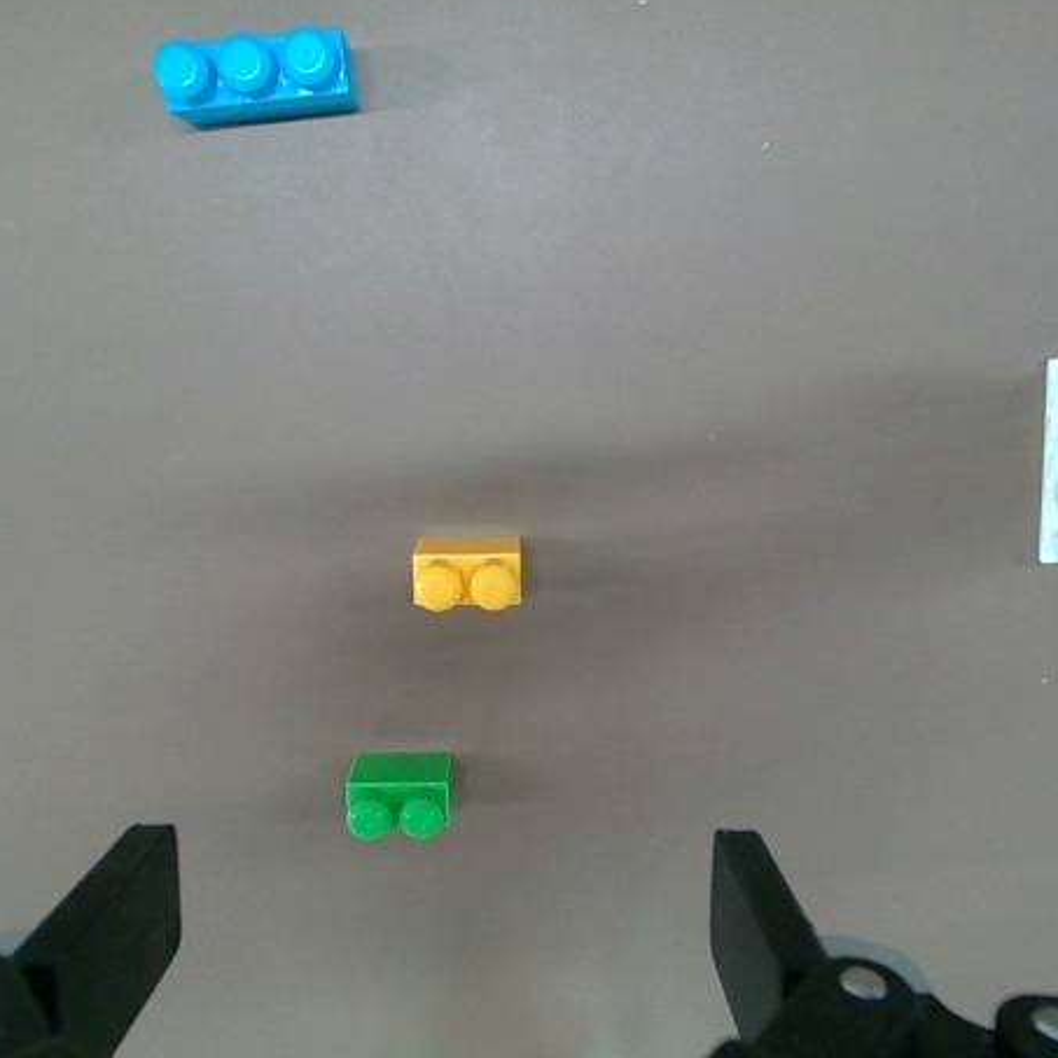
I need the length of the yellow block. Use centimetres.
5.9 centimetres.
